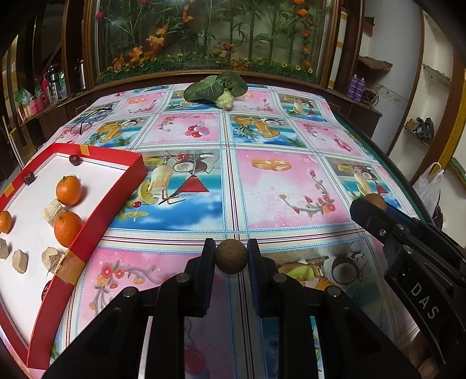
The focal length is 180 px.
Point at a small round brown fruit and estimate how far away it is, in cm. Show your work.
Position in the image: (231, 256)
Opposite edges: (231, 238), (231, 274)
Size in the image = 274 - 238 = 36 px
Physical size: about 2.2 cm
Depth = focal length * physical size / size in the image = 180 * 2.2 / 36 = 11.0 cm
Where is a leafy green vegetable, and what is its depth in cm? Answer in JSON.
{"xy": [217, 89], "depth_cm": 33.0}
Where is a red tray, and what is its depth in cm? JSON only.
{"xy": [122, 187], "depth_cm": 15.2}
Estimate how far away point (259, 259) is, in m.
0.09
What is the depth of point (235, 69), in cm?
99.2
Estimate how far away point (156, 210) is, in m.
0.16
